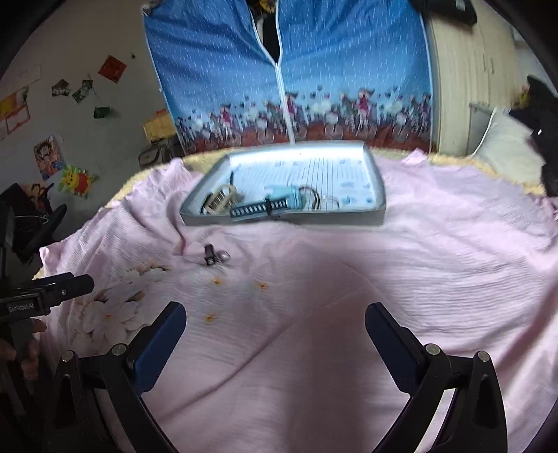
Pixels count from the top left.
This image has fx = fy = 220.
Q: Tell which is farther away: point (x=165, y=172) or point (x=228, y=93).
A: point (x=228, y=93)
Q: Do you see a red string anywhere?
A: no
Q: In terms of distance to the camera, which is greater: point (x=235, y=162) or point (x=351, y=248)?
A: point (x=235, y=162)
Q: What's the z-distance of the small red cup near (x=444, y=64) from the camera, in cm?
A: not in frame
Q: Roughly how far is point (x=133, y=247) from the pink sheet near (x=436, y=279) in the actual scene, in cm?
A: 46.2
